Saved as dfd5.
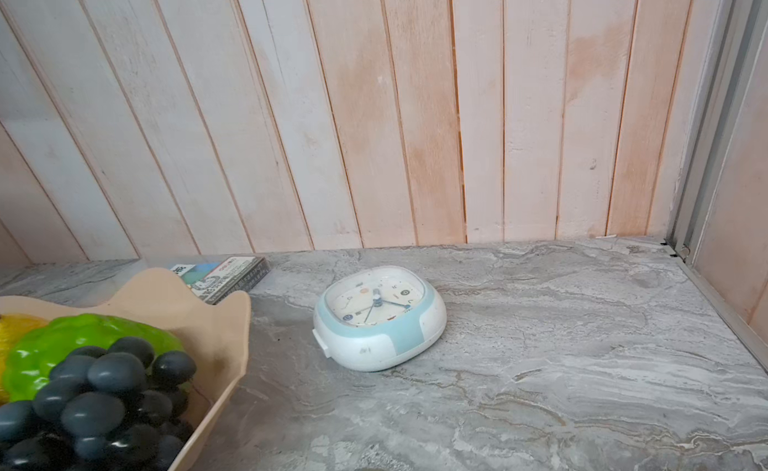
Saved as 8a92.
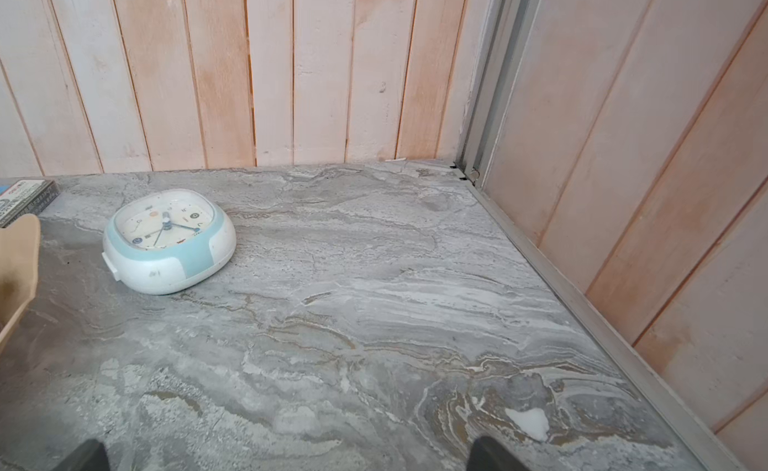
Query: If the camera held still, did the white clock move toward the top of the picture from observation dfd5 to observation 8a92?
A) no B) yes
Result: B
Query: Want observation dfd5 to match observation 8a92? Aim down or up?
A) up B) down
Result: B
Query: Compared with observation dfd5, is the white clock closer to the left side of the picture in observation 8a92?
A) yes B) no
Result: A
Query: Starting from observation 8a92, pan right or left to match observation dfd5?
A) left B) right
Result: A
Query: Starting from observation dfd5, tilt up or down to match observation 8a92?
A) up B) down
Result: B
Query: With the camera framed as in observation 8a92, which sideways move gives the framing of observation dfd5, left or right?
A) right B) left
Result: B
